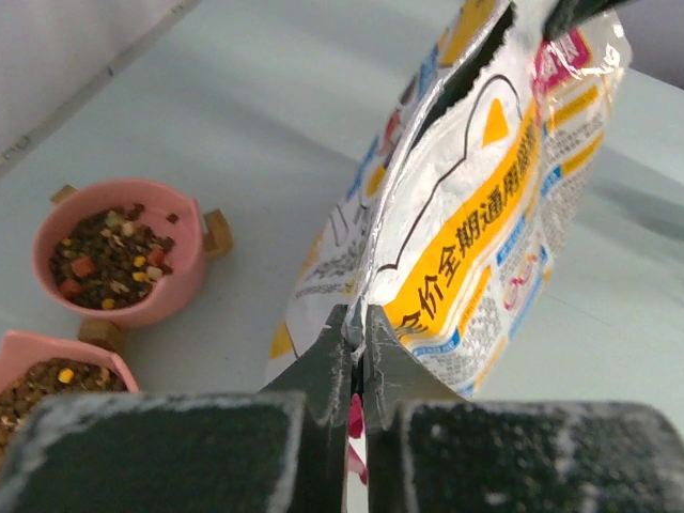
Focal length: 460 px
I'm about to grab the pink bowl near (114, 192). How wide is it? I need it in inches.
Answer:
5.1in
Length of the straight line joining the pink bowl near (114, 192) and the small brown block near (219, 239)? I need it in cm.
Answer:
9.9cm
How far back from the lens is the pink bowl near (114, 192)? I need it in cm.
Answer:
40.2cm
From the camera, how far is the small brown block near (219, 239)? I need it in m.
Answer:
0.415m
